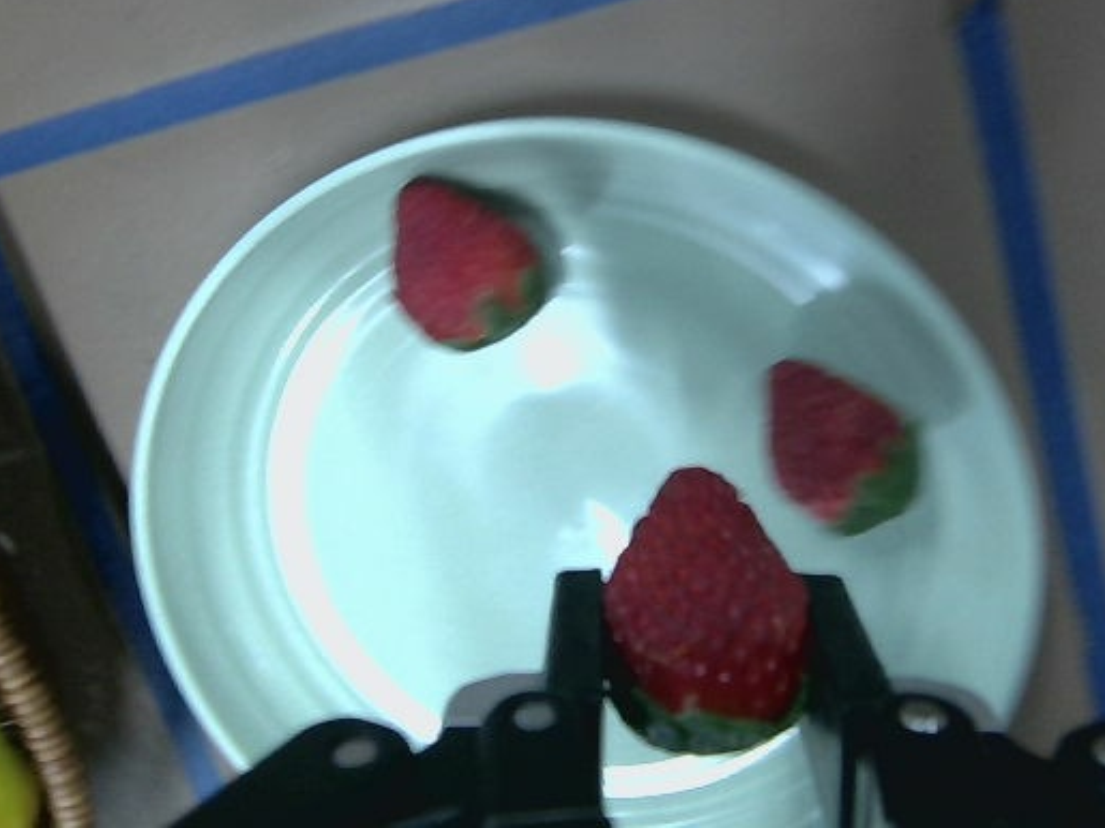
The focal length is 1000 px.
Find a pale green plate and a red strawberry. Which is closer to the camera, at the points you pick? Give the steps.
Pale green plate: pixel (404, 528), depth ~ 24.5 cm
Red strawberry: pixel (711, 616), depth ~ 13.6 cm
Compare the depths: 13.6 < 24.5
Closer to the camera: red strawberry
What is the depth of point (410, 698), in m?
0.255
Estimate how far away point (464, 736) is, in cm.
10.7
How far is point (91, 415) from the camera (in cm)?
25.3
